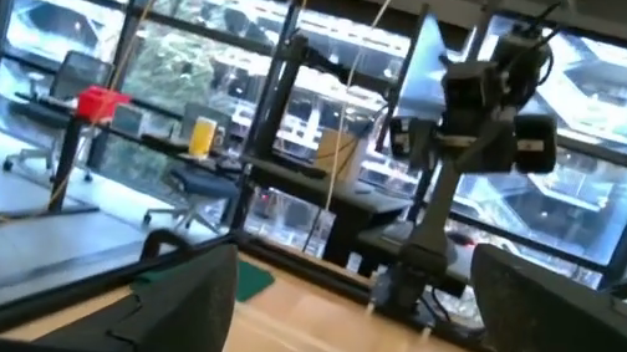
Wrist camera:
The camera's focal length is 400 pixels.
farthest of the spot at x=97, y=233 and the spot at x=601, y=71 = The spot at x=601, y=71
distance between the spot at x=545, y=249 and the spot at x=601, y=71 = 137 centimetres
the spot at x=392, y=224 z distance from camera = 121 centimetres
distant one of the spot at x=307, y=66, the spot at x=462, y=161 = The spot at x=307, y=66
point-to-point distance the spot at x=97, y=233–the spot at x=462, y=161 = 253 centimetres
the spot at x=307, y=66 to the spot at x=185, y=209 straight line = 224 centimetres
